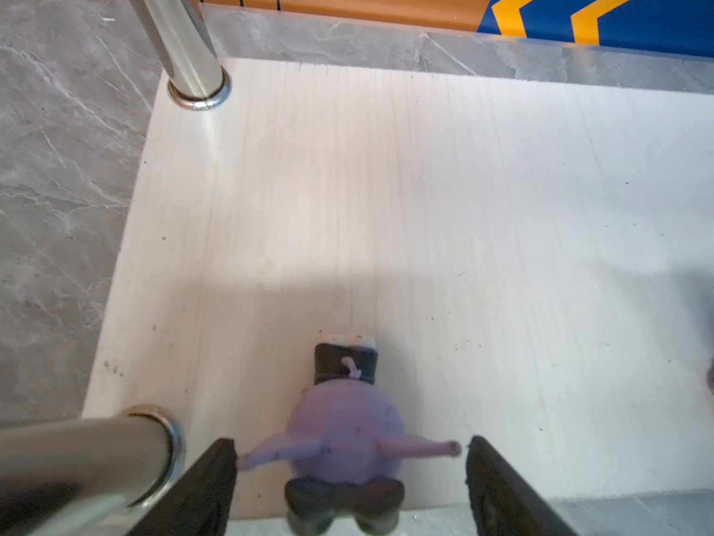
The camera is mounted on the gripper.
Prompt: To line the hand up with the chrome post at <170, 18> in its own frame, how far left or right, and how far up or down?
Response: 7.0 cm left and 11.7 cm up.

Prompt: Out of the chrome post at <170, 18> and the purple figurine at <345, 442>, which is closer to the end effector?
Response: The purple figurine.

